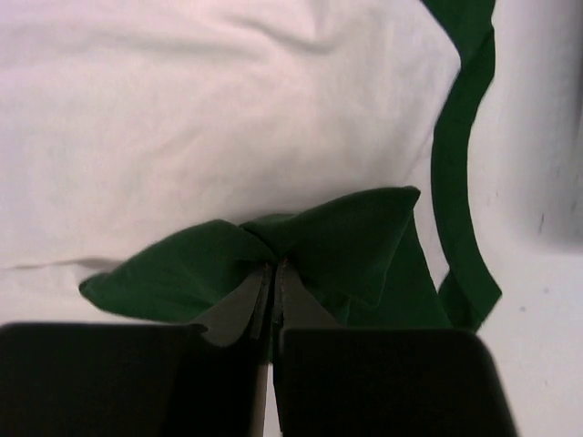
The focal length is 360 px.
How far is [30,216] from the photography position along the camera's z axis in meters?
0.246

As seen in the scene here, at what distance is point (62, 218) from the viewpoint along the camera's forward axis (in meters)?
0.247

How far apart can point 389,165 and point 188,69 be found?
14.5 cm

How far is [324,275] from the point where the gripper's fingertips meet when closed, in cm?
2.6

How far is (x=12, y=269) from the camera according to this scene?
0.255 meters

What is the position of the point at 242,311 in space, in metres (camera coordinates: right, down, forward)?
(-0.012, 0.021, 0.086)

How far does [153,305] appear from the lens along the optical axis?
8.67 inches

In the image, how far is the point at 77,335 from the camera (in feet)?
0.109

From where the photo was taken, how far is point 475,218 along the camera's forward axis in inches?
10.11

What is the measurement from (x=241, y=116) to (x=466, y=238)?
181 mm

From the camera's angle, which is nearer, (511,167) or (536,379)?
(511,167)

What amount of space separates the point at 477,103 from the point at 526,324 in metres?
0.178

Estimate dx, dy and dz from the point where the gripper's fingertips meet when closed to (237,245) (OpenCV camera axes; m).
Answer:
(-0.017, -0.007, 0.007)

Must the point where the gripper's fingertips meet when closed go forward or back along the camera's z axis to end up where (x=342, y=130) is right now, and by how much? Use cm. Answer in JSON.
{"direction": "forward", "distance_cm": 8.7}

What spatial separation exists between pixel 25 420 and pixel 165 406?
1.1 centimetres

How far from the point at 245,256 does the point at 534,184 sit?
21.8cm

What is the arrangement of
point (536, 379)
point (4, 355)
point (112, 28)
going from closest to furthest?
point (4, 355), point (112, 28), point (536, 379)

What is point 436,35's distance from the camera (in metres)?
0.224

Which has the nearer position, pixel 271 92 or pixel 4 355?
pixel 4 355

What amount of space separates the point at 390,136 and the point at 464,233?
0.091 m

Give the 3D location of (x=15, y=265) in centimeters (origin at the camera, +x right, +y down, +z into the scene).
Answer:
(-19.9, 3.0, 25.5)

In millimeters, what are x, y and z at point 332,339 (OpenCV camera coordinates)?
(4, 11, 33)

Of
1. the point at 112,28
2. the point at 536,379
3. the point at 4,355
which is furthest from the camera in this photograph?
the point at 536,379

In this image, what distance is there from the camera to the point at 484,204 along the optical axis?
10.01 inches

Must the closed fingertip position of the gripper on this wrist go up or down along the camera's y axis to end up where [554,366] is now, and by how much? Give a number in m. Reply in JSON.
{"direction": "down", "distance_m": 0.100}

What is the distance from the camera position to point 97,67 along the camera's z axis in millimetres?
224
